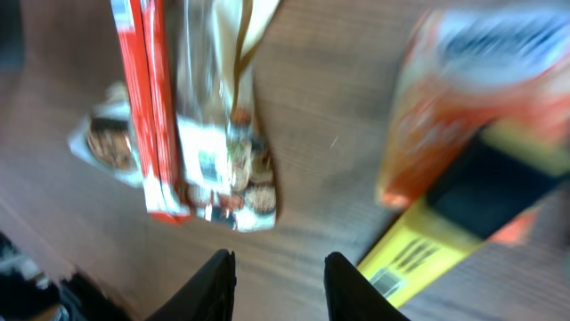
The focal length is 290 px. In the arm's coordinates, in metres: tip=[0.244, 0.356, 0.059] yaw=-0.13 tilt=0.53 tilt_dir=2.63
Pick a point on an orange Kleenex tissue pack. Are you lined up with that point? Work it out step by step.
Orange Kleenex tissue pack: pixel (485, 71)
Where the gripper would land: (345, 198)
Error right in the image ≈ 0.051 m
Error up in the image ≈ 0.062 m
Image right, in the arm's axes = (cos(yaw), sin(yaw)) = (cos(-0.13), sin(-0.13)) = (0.992, -0.130)
Image up, in the arm's axes = (-sin(yaw), cos(yaw)) = (0.130, 0.992)
Move = error right · image right + error up · image up = 0.051 · (0.992, -0.130) + 0.062 · (0.130, 0.992) = (0.059, 0.055) m
New position = tip + move = (0.244, 0.356) + (0.059, 0.055) = (0.303, 0.411) m
Distance to move = √(0.059² + 0.055²) = 0.081 m
Lined up (within 0.02 m)? 0.081 ≥ 0.02, so no
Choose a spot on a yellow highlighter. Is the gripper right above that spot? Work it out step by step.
Yellow highlighter: pixel (508, 168)
Where the gripper would land: (345, 198)
Error right in the image ≈ 0.059 m
Error up in the image ≈ 0.035 m
Image right, in the arm's axes = (cos(yaw), sin(yaw)) = (cos(-0.13), sin(-0.13)) = (0.992, -0.130)
Image up, in the arm's axes = (-sin(yaw), cos(yaw)) = (0.130, 0.992)
Move = error right · image right + error up · image up = 0.059 · (0.992, -0.130) + 0.035 · (0.130, 0.992) = (0.063, 0.027) m
New position = tip + move = (0.244, 0.356) + (0.063, 0.027) = (0.307, 0.383) m
Distance to move = √(0.063² + 0.027²) = 0.069 m
Lined up (within 0.02 m)? 0.069 ≥ 0.02, so no
